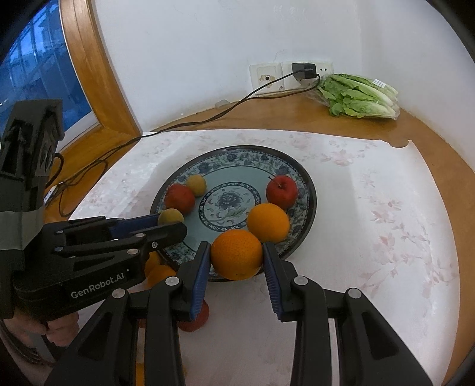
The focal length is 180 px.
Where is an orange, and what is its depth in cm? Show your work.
Pixel: (236, 251)
Edge pixels: (234, 229), (238, 280)
Size in pixels = sqrt((238 - 234)^2 + (280 - 229)^2) = 51 px
Real size ≈ 3.3 cm
Distance from the camera = focal length * real size / size in pixels = 180 * 3.3 / 51 = 11.6 cm
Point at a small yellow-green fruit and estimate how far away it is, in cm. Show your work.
Pixel: (195, 183)
Edge pixels: (190, 175), (204, 193)
Size in pixels = sqrt((204 - 190)^2 + (193 - 175)^2) = 23 px
Real size ≈ 2.6 cm
Distance from the camera = focal length * real size / size in pixels = 180 * 2.6 / 23 = 20.3 cm
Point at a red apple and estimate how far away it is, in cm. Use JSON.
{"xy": [281, 192], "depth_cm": 15.7}
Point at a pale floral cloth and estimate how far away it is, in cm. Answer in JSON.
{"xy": [380, 236], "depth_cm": 13.2}
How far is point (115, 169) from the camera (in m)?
0.323
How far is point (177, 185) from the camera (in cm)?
18.6
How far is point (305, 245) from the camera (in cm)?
15.1
